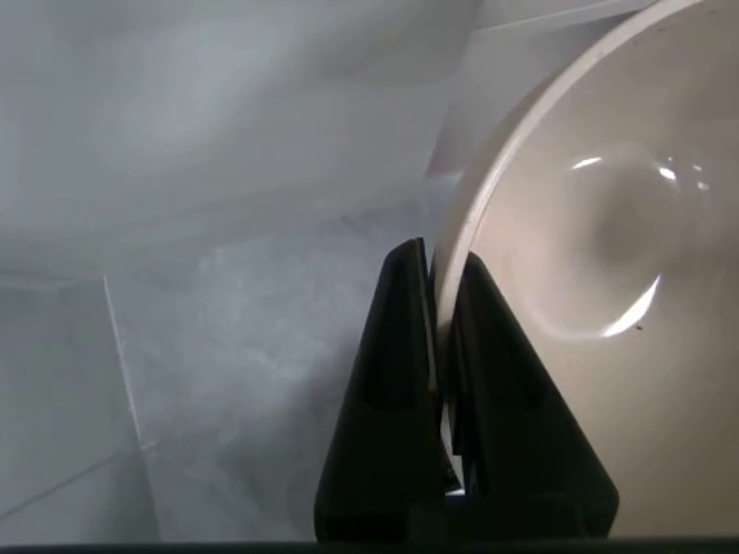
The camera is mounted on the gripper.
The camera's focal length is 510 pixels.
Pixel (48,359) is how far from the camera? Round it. 55 cm
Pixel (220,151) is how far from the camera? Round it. 31 cm
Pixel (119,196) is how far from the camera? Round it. 34 cm
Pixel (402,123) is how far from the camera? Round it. 35 cm
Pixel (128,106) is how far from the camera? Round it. 23 cm
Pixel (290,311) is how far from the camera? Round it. 69 cm
